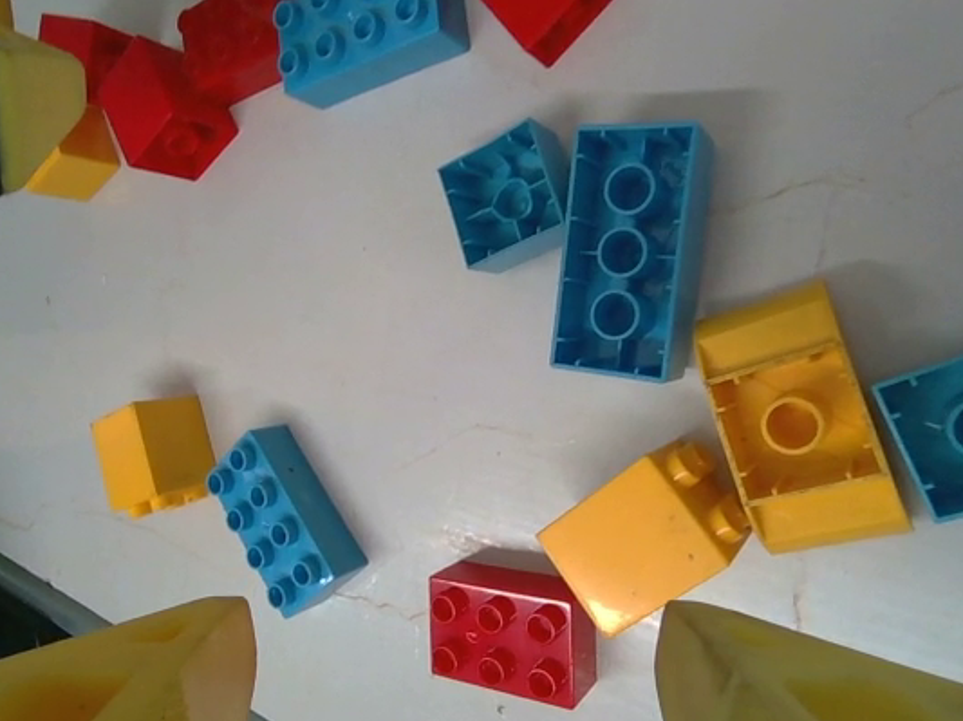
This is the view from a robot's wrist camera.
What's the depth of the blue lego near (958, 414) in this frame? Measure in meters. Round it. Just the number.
0.15
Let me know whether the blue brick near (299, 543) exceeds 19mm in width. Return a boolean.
true
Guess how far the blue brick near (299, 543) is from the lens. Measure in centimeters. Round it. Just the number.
25
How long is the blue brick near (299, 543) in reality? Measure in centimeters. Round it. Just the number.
6
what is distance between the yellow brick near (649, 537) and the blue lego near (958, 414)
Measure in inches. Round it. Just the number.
3
